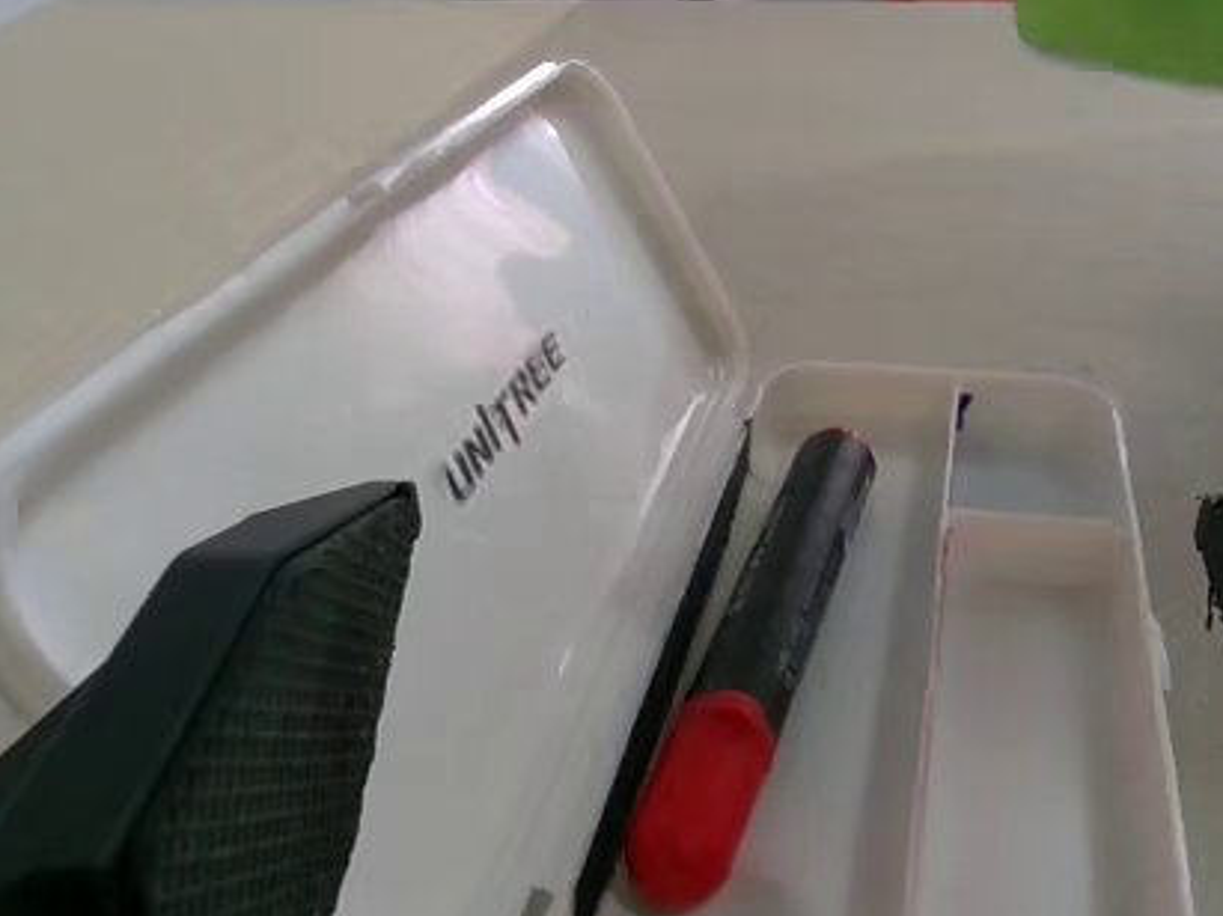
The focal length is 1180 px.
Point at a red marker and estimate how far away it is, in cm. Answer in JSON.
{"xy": [715, 756], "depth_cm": 18.3}
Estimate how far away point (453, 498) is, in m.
0.173
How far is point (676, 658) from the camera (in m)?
0.211
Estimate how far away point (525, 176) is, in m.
0.219
